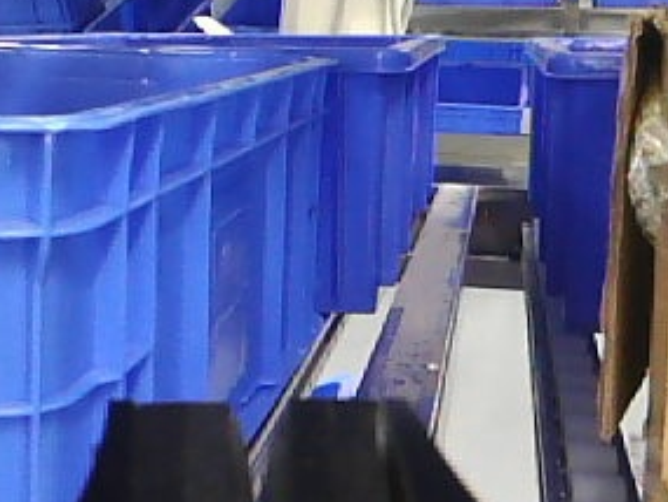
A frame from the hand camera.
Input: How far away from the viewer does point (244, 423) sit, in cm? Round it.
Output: 55 cm
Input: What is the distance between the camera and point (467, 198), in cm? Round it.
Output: 112 cm
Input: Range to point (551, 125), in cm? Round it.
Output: 73 cm
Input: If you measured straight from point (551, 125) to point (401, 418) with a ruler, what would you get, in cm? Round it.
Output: 63 cm
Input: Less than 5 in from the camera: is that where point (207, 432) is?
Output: yes
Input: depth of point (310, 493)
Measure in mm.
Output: 101 mm
